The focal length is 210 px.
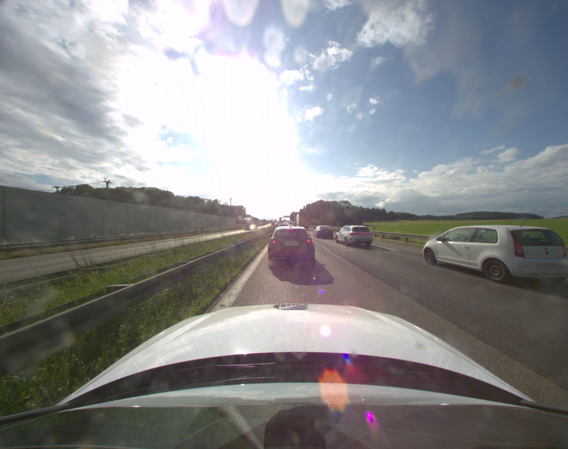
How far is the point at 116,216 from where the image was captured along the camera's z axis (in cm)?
3151

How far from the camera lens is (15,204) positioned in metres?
19.7

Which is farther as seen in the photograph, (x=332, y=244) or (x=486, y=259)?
(x=332, y=244)

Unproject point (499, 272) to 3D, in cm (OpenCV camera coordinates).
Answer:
(538, 124, 541)

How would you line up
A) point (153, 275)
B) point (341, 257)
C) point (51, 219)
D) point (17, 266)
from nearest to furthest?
point (153, 275)
point (341, 257)
point (17, 266)
point (51, 219)

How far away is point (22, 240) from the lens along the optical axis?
20129 millimetres

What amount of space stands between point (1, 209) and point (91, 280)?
25.8m

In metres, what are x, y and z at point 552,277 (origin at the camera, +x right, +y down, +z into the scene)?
(6.51, 1.30, 5.22)

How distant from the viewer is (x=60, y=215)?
23.6 meters

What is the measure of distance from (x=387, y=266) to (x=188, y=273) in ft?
20.8

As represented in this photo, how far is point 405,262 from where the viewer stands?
815 centimetres

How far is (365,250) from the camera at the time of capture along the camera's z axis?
11.7m

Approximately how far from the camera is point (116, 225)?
31483 millimetres

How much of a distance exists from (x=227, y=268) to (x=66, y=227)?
95.9ft

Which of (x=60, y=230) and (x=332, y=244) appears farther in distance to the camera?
(x=60, y=230)

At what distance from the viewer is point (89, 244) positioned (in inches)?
797

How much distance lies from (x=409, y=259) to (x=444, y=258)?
1729mm

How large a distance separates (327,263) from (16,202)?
2932cm

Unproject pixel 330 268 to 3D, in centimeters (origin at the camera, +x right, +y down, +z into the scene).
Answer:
(151, 156, 747)

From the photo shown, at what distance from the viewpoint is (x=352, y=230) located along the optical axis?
47.3ft

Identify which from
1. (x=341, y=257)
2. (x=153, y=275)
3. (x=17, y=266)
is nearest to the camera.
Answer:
(x=153, y=275)

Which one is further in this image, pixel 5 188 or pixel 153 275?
pixel 5 188

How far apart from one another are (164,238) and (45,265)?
23.0m
